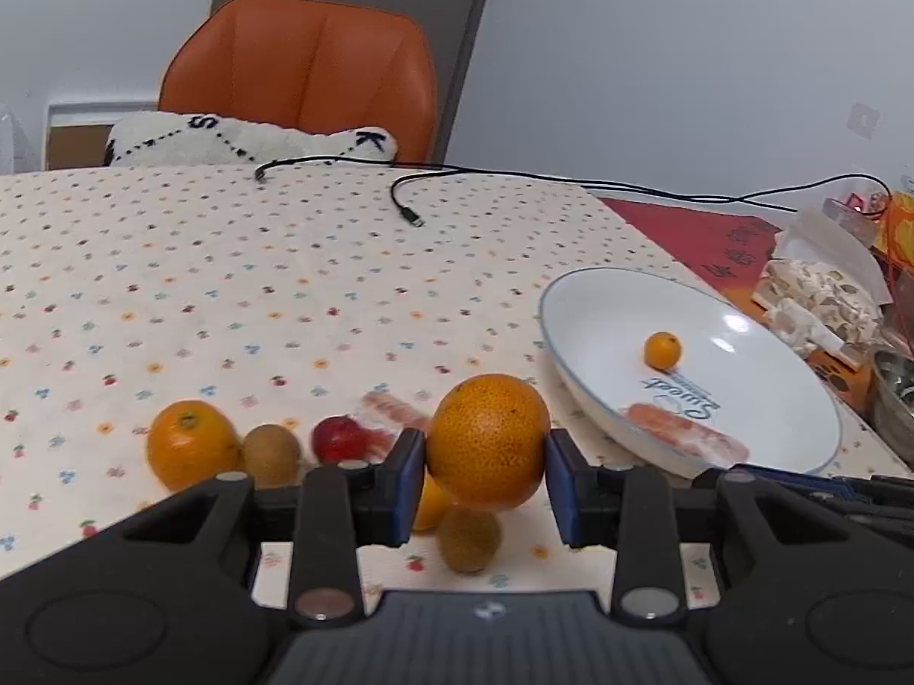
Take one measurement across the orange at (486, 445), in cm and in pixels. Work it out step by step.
Physical span ~ 3.9 cm
Edges: (478, 509), (495, 374)
Apparent span = sqrt((495 - 478)**2 + (509 - 374)**2) = 136 px
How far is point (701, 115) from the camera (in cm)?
106.1
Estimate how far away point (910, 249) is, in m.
0.665
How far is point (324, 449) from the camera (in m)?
0.219
